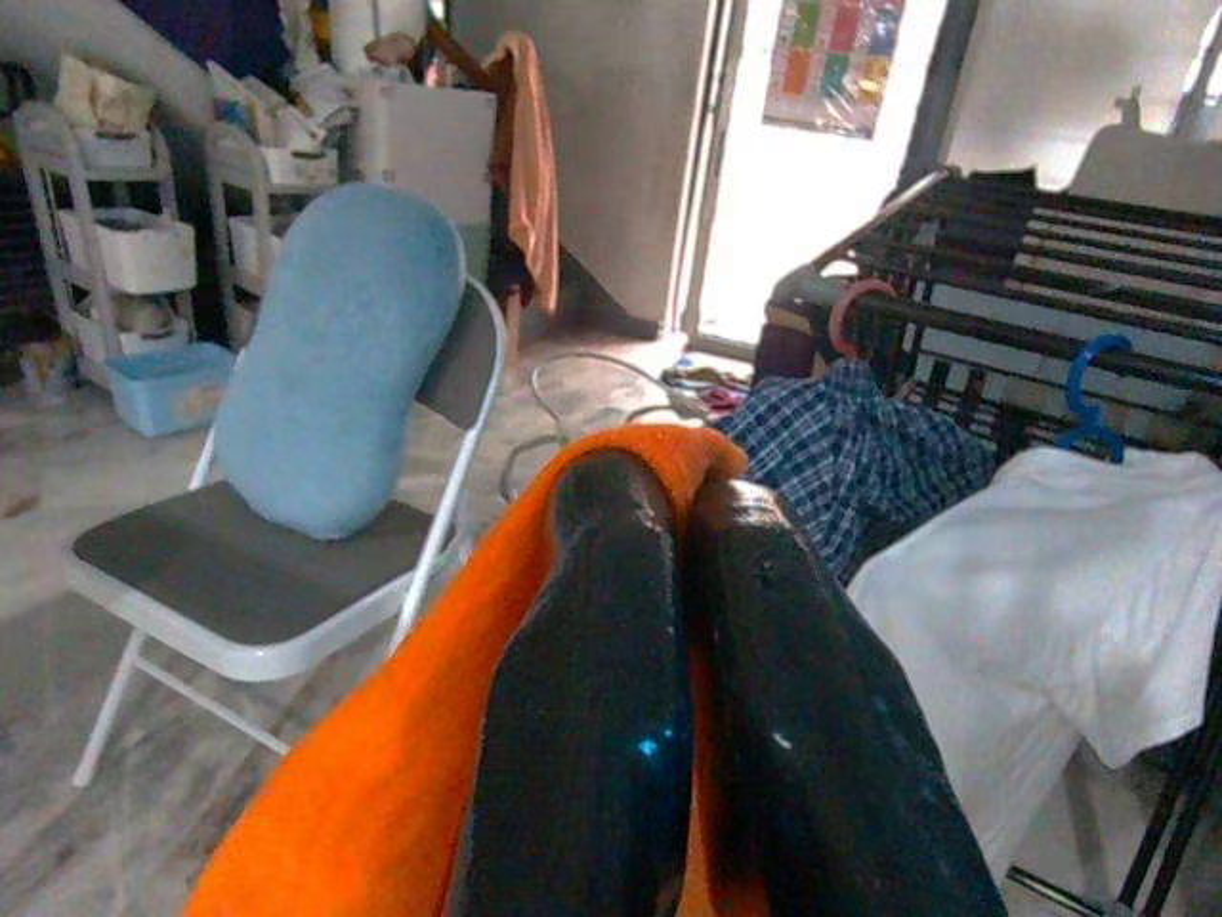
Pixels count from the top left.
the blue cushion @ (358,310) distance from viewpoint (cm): 98.1
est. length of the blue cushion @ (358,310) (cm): 45.8
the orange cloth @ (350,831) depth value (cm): 8.7
